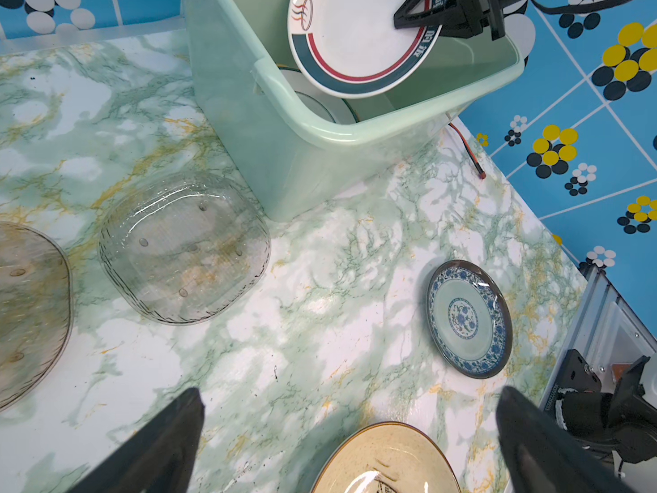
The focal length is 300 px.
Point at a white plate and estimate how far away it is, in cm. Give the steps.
Position in the image: (355, 56)
Edges: (288, 39), (436, 39)
Span in the image = 436 - 288 = 148 px
Real span ≈ 15.7 cm
Distance = focal length * real span / span in the image = 300 * 15.7 / 148 = 31.8 cm
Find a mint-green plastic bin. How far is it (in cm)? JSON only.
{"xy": [301, 156], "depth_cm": 24.4}
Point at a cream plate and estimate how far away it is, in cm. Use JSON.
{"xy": [388, 474], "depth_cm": 31.5}
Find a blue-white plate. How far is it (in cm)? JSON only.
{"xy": [465, 304], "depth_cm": 45.0}
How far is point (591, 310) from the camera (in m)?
0.570
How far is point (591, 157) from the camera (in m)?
0.552
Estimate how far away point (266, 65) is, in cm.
20.7
